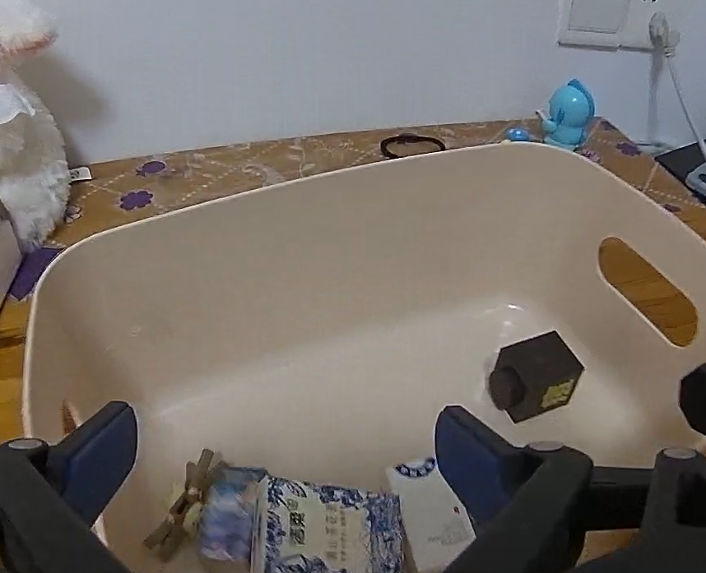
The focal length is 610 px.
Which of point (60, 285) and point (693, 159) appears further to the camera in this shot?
point (693, 159)

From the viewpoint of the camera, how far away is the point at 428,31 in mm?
560

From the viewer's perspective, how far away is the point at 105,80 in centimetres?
50.5

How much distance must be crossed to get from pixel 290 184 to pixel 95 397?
140 mm

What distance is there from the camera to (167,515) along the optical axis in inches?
10.93

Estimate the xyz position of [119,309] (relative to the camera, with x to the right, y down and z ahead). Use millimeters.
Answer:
(-113, 12, 284)

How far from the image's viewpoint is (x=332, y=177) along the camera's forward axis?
0.304 m

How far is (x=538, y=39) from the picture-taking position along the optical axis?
59.3 centimetres

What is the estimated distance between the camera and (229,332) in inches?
12.88

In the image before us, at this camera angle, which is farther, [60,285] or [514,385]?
[514,385]

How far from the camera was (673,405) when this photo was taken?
0.294 metres

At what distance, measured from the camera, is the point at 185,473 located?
29.8 cm

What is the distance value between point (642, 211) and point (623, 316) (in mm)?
62

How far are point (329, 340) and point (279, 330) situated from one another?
35 mm

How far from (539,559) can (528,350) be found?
27.3 centimetres

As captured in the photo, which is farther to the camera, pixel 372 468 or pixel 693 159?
pixel 693 159

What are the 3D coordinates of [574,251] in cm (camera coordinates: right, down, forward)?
(13.4, -2.0, 35.2)
